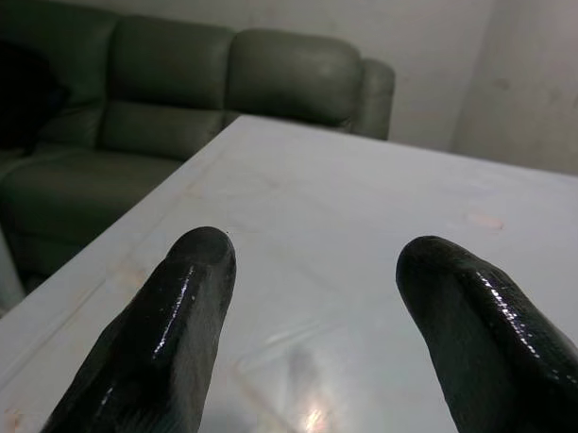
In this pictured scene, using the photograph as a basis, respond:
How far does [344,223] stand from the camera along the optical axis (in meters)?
0.429

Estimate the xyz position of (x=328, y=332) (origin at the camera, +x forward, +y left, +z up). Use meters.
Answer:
(0.264, -0.027, -0.080)

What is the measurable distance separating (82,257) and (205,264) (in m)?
0.264

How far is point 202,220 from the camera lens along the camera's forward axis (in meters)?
0.386

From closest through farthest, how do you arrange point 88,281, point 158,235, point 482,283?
point 482,283, point 88,281, point 158,235

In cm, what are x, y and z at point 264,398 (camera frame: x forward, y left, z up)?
(20.8, 1.3, -10.0)

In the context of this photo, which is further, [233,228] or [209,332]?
[233,228]

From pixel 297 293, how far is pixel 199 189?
21.8 centimetres

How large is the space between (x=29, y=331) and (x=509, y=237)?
0.490m

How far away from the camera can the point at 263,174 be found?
0.541 meters

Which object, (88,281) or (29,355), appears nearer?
(29,355)

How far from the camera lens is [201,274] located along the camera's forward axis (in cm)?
7.5

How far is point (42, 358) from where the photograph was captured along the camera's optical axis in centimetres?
20.8

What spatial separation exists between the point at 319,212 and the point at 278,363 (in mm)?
237

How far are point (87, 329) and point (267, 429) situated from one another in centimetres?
12.5

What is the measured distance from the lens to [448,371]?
79 mm

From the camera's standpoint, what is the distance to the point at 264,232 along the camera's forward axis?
1.257 ft

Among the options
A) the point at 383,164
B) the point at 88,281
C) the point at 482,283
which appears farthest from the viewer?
the point at 383,164

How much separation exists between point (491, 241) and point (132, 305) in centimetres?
46.5

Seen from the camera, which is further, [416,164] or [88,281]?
[416,164]

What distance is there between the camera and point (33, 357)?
20.9 centimetres

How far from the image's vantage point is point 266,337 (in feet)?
0.823

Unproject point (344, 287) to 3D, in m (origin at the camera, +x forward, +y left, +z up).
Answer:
(0.315, -0.046, -0.059)
